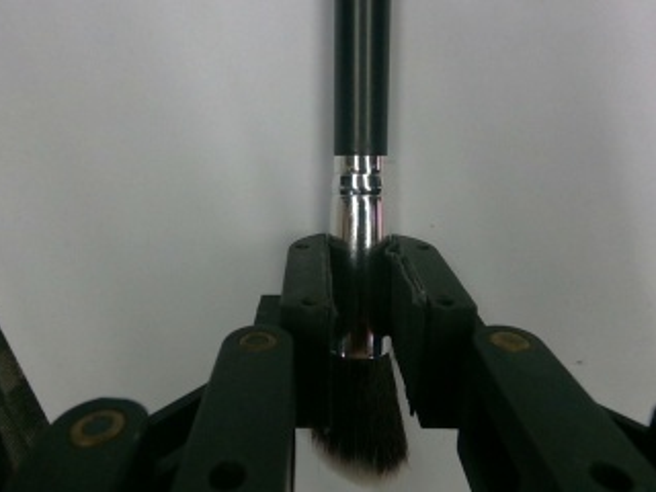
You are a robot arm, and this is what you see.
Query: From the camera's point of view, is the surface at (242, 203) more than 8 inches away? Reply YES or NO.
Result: NO
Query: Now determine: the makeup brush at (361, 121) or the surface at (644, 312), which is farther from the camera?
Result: The surface at (644, 312)
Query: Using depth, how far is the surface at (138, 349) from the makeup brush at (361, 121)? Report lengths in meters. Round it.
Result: 0.08 meters
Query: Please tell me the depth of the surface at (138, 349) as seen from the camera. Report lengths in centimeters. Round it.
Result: 11 centimeters
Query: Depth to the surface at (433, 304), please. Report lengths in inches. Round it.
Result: 3 inches
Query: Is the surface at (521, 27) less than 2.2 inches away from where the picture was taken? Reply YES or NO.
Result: NO
